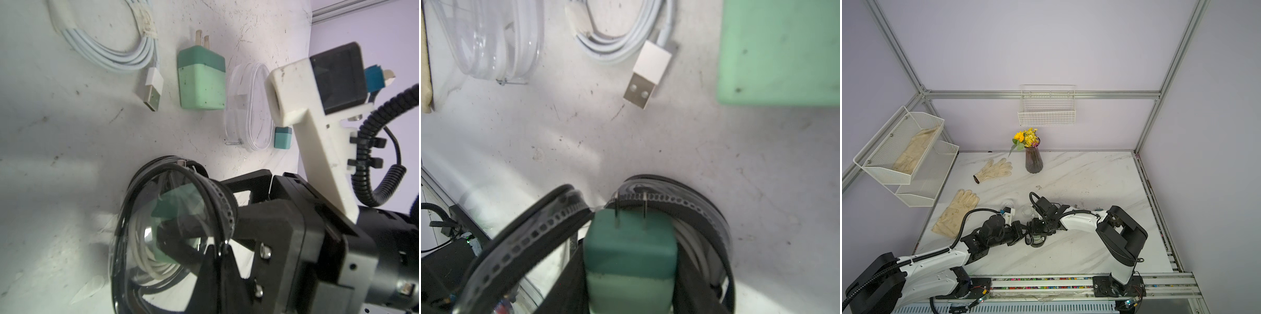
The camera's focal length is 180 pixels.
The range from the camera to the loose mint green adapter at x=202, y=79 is 143 millimeters.
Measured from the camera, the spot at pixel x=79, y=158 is 107 millimeters away.
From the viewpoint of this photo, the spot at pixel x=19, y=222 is 91 millimeters away.
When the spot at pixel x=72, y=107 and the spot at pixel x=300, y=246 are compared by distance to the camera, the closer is the spot at pixel x=300, y=246.
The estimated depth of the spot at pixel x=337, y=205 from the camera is 95 millimeters.
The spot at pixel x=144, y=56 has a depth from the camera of 124 millimeters.
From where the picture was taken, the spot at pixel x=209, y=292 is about 60 millimeters away.
